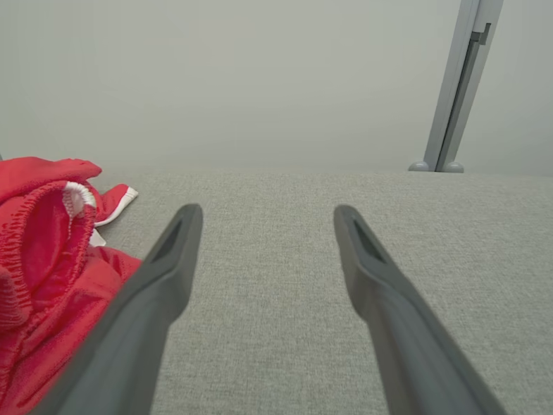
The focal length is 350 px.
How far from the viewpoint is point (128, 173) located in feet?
1.389

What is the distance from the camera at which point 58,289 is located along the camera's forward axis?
209mm

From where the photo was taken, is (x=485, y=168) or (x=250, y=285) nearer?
(x=250, y=285)

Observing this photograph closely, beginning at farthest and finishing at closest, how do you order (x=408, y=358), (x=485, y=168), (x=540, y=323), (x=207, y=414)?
(x=485, y=168)
(x=540, y=323)
(x=207, y=414)
(x=408, y=358)

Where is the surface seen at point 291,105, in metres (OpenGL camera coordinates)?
(0.030, 0.195, -0.650)

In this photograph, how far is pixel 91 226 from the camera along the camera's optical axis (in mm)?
223

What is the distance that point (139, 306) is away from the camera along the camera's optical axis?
72 mm

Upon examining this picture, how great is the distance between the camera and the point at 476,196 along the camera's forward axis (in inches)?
13.65

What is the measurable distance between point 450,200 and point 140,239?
0.963 ft

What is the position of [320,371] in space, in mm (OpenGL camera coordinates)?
(25, -92, -197)

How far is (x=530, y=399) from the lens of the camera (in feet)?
0.591

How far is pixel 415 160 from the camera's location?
2.263 feet

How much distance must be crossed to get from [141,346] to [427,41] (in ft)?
2.137

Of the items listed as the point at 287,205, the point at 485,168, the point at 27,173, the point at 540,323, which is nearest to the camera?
the point at 540,323

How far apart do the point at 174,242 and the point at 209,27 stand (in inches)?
23.69

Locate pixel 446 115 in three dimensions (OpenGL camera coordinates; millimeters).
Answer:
(322, 173, -639)

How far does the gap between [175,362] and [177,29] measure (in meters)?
0.574

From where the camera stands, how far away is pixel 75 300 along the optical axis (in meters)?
0.201

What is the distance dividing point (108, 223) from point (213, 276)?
0.130m

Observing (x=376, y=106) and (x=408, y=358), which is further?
(x=376, y=106)

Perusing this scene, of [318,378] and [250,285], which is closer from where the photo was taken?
[318,378]

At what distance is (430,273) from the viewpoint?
254 millimetres

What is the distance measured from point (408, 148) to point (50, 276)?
63.1 centimetres
